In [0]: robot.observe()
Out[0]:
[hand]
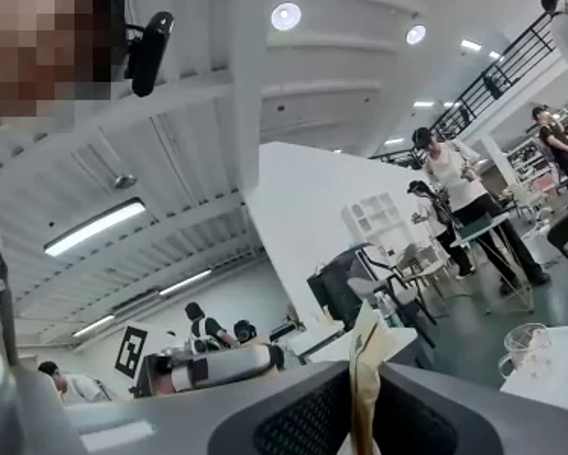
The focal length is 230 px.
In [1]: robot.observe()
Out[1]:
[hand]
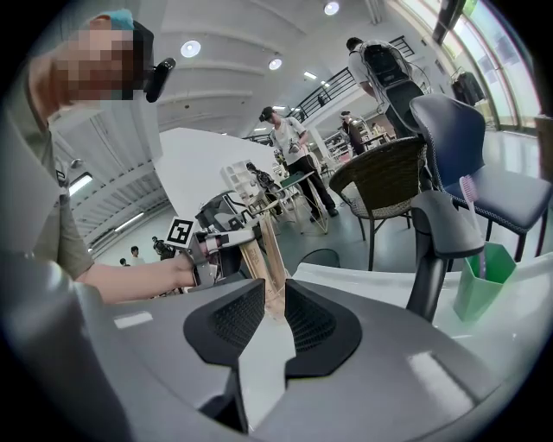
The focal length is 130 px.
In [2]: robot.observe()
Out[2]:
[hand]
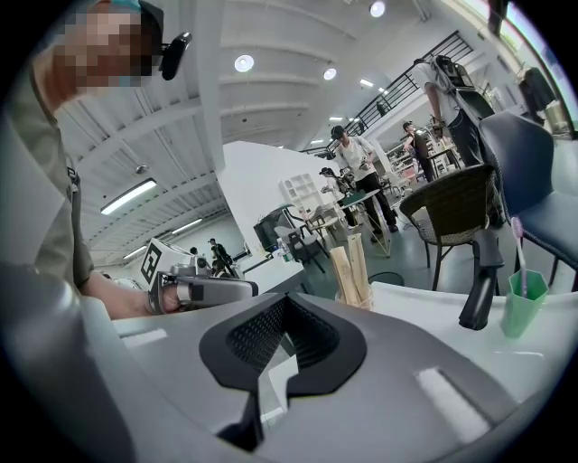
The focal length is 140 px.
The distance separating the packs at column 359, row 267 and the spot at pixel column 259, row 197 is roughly 2.98m.
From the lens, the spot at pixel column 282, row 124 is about 5.56m away.
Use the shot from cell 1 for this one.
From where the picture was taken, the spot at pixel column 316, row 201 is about 1.68m away.
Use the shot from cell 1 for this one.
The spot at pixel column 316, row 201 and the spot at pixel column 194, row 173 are 2.61m apart.
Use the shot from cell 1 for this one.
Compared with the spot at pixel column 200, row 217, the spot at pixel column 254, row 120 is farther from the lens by 3.70m.
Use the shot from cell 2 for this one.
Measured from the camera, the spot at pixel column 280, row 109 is 4.71m away.
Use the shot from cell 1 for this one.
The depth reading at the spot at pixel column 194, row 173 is 2.54m.
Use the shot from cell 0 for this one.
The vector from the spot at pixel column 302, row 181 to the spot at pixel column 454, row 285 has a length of 2.72m.
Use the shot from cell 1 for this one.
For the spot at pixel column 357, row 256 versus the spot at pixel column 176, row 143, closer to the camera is the spot at pixel column 357, row 256.
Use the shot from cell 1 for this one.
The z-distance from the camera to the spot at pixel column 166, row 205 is 3.54m.
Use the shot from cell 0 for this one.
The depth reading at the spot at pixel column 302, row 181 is 3.68m.
